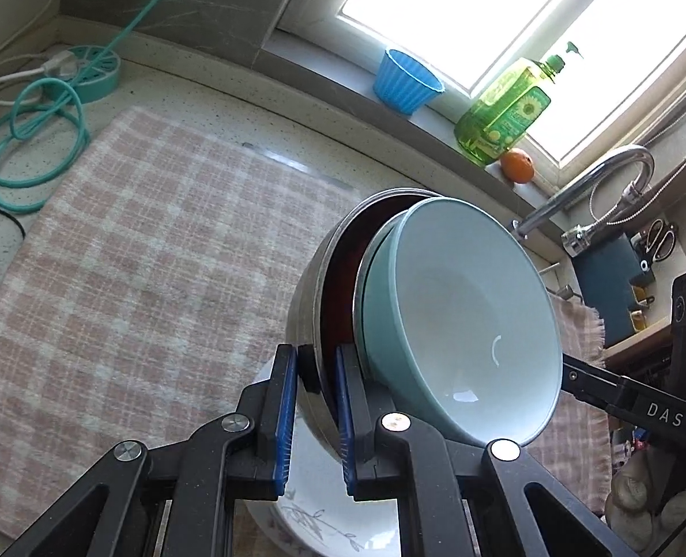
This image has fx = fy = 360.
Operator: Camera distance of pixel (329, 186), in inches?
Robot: Pixel (329, 186) has a depth from the camera of 16.4 inches.
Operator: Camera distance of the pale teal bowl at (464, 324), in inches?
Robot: The pale teal bowl at (464, 324) has a depth from the camera of 6.2 inches.
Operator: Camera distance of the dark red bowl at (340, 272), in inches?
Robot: The dark red bowl at (340, 272) has a depth from the camera of 5.0 inches.
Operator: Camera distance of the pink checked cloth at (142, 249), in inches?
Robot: The pink checked cloth at (142, 249) has a depth from the camera of 10.1 inches.
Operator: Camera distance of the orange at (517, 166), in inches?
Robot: The orange at (517, 166) has a depth from the camera of 23.3 inches.
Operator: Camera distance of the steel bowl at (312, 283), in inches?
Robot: The steel bowl at (312, 283) has a depth from the camera of 4.8 inches.
